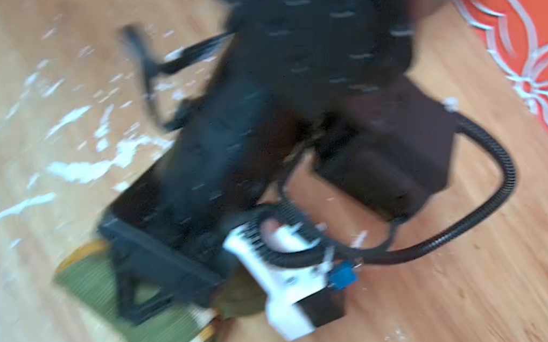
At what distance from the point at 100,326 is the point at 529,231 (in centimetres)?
48.1

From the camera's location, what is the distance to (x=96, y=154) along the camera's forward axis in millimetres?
337

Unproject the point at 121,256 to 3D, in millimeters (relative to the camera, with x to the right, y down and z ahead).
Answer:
(-71, 39, 194)

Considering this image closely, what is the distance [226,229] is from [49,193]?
0.18 m

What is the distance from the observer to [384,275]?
0.35 m

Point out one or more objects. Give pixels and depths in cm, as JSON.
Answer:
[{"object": "sock", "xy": [160, 334], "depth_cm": 25.7}]

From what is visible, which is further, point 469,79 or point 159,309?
point 469,79

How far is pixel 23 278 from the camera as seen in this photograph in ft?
0.95

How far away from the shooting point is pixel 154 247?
18.9 centimetres

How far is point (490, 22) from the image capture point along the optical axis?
57.2cm

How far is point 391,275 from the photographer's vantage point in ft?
1.16

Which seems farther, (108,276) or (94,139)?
(94,139)

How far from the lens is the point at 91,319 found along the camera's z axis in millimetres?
286

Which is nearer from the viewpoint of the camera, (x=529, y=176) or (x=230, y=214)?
(x=230, y=214)

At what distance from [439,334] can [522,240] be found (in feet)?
0.61

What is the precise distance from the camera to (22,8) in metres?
0.38

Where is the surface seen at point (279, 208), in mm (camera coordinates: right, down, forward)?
(5, 21, 218)

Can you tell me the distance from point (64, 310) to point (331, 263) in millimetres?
194
